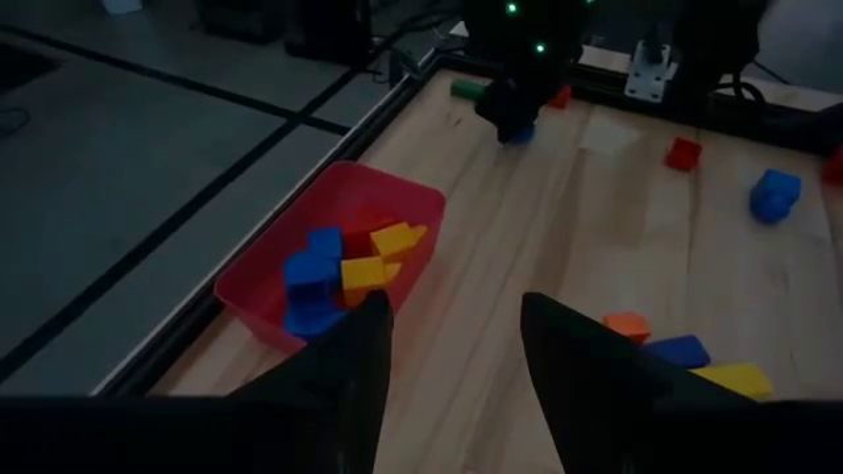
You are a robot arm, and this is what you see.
Operator: Q: in the gripper's own frame, how should the end effector translate to align with the small orange block at (627,321)? A rough figure will do. Spell it out.
Robot: Six inches right; five inches down.
Operator: I'd like the distance from the camera to the small orange block at (627,321). A rough figure will do. Spell it out.
Robot: Fourteen inches.
